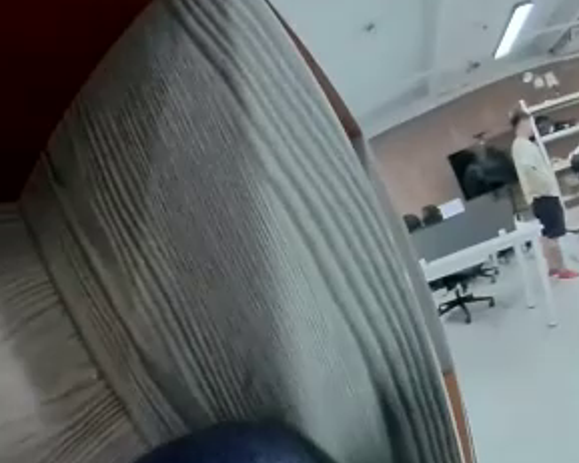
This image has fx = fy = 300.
Tell me how far it is between pixel [403, 203] and the grey wood-grain side wall at [223, 211]. (Unit: metres) Roughly is fine.
=> 4.7 meters
Depth check: is pixel [467, 275] in front of the grey wood-grain side wall at [223, 211] from the camera's point of view?
=> no
Judging from the image, how far is pixel [503, 285] from pixel [467, 275]? (Unit: metres) Roughly is fine.
=> 0.5 meters
does pixel [405, 171] sit further than 9 meters away from the lens
=> no
How much farther away does pixel [403, 203] sit than pixel [91, 391]? (Unit: metres) Roughly is fine.
=> 4.3 meters
